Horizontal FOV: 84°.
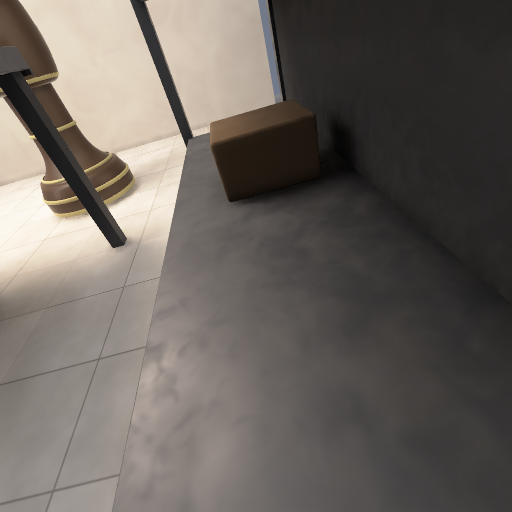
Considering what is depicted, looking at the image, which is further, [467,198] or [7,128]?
[7,128]

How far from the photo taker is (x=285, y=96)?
2.710 ft

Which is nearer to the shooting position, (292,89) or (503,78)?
(503,78)

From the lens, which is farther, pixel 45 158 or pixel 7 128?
pixel 7 128

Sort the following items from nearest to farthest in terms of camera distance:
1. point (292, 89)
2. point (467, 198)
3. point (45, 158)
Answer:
point (467, 198) → point (292, 89) → point (45, 158)

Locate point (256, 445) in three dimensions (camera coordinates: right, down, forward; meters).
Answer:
(0.000, 0.127, 0.188)

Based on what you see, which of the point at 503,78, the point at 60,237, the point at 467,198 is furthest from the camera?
the point at 60,237

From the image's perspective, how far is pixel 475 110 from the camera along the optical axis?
20.8 cm

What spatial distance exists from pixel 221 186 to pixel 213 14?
248.2cm

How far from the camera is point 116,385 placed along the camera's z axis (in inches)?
28.38

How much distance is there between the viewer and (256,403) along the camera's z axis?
0.686 feet

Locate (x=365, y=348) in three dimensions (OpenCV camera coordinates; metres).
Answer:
(0.086, 0.073, 0.222)

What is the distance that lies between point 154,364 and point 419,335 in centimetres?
22.6

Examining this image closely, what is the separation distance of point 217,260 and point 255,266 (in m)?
0.055

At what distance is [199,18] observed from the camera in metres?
2.237

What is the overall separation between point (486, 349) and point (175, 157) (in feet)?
7.432

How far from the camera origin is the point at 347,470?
0.548 ft

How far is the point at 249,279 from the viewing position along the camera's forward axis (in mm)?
315

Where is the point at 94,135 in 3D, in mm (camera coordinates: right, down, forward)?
(-1511, -1127, 2635)

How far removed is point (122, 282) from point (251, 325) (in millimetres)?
940

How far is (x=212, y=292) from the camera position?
1.025 feet

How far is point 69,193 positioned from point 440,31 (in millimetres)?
1832

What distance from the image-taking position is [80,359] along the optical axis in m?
0.816
